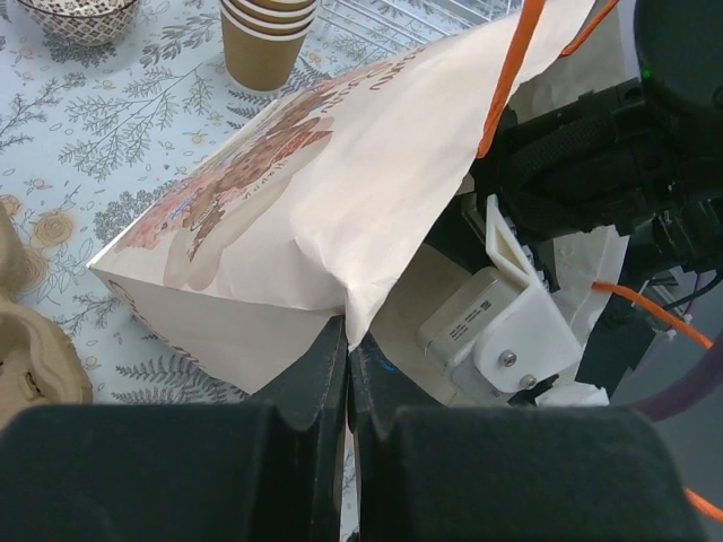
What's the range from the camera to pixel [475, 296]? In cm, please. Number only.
16.1
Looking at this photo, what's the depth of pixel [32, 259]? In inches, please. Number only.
13.7
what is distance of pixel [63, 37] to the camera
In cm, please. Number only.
38.9
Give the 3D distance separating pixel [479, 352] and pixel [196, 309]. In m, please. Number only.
0.118
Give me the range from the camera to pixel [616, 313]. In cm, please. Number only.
50.1
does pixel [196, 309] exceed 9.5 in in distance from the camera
Nope.
